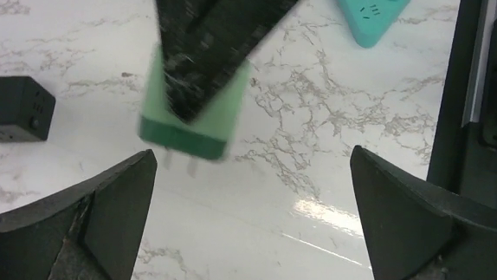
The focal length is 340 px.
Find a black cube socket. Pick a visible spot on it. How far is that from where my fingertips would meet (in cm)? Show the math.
Where the fingertips would meet: pixel (252, 158), depth: about 14.9 cm
Black cube socket: pixel (13, 106), depth: about 35.0 cm
Forward = object depth - fingertip depth = 35.0 - 14.9 = 20.1 cm
Right of the fingertips: about -25.2 cm
Down from the fingertips: about -2.8 cm
Distance = sqrt(forward^2 + right^2 + down^2) = sqrt(20.1^2 + (-25.2)^2 + (-2.8)^2) = 32.4 cm
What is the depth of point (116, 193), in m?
0.11
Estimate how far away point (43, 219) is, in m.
0.08
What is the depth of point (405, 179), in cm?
10.2
